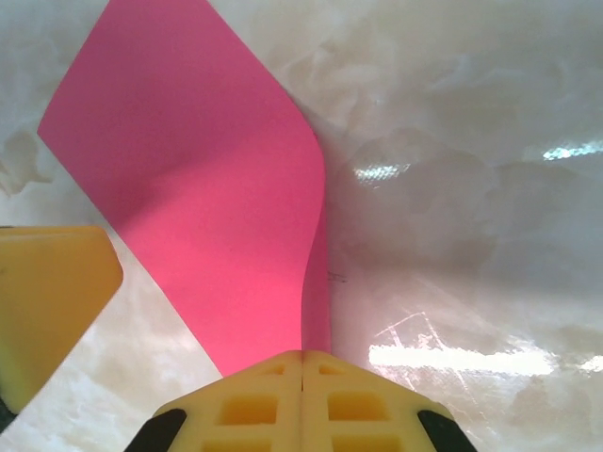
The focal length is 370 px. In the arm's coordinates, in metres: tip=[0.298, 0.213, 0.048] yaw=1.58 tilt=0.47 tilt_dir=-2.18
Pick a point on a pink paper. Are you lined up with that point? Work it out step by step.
Pink paper: at (193, 153)
Spot straight below the gripper: (346, 311)
Error right in the image: about -0.058 m
Error up in the image: about 0.056 m
Image right, in the arm's axes = (cos(yaw), sin(yaw)) = (cos(1.58), sin(1.58)) = (-0.009, 1.000)
Image up, in the arm's axes = (-sin(yaw), cos(yaw)) = (-1.000, -0.009)
Move = error right * image right + error up * image up = -0.058 * (-0.009, 1.000) + 0.056 * (-1.000, -0.009) = (-0.055, -0.059) m
Target = tip + move = (0.298, 0.213) + (-0.055, -0.059) = (0.243, 0.154) m
Distance to move = sqrt((-0.055)^2 + (-0.059)^2) = 0.081 m
Lined up (within 0.02 m)? 0.081 >= 0.02, so no
